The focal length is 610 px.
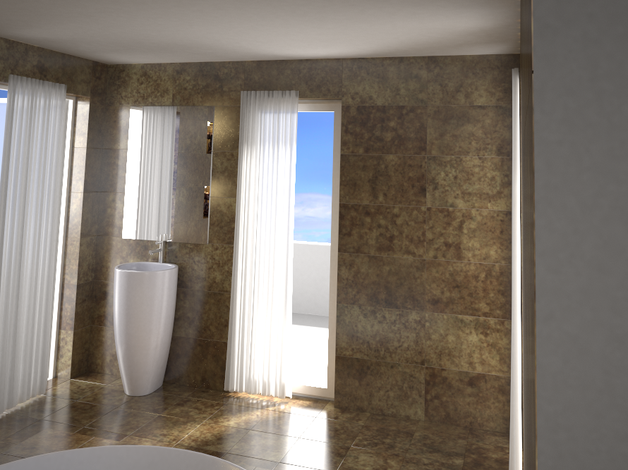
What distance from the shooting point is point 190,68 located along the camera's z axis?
4.79m

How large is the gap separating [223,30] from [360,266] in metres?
1.94

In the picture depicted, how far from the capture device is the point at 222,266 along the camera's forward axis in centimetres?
486

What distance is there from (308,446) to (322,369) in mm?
1481

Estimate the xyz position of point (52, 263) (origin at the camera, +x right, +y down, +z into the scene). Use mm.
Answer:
(-1929, 196, 4727)

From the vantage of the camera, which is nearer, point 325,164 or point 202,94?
point 202,94

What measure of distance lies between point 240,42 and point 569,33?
3698mm

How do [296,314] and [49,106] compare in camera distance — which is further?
[296,314]

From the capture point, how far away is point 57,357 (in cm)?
516

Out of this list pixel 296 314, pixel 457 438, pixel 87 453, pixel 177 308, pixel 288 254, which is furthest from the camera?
pixel 296 314

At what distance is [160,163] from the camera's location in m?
4.95

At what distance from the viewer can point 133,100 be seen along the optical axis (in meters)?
4.99

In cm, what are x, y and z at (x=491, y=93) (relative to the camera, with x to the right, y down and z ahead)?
(123, -96, 408)

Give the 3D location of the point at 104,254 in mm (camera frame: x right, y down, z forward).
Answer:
(-1712, 139, 5192)

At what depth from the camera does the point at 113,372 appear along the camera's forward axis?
5.25 m

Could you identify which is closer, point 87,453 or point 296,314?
point 87,453

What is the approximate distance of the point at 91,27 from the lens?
11.7 feet

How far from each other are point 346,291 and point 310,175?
1510 cm

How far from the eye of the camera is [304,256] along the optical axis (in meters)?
7.39

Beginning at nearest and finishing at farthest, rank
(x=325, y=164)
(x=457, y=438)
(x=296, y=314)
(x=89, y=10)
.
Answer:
1. (x=89, y=10)
2. (x=457, y=438)
3. (x=296, y=314)
4. (x=325, y=164)

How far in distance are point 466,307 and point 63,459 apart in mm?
2521

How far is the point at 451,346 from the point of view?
14.3 ft

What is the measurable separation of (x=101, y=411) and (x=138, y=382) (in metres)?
0.32
